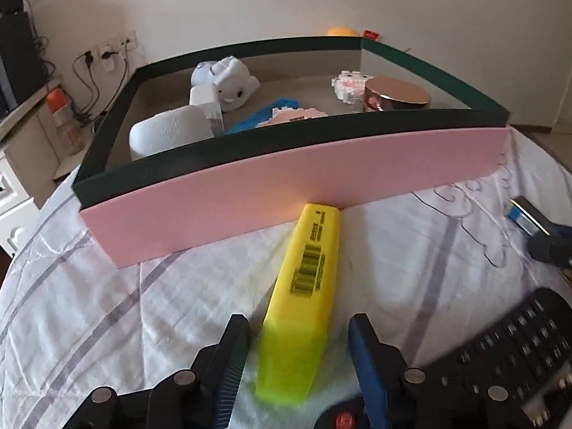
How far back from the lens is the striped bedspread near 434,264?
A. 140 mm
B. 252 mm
A. 140 mm

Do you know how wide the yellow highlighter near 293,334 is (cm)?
2.2 cm

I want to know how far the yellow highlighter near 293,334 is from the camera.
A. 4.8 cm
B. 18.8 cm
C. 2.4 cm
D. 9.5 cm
D. 9.5 cm

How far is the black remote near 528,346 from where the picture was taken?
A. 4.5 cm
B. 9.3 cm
B. 9.3 cm

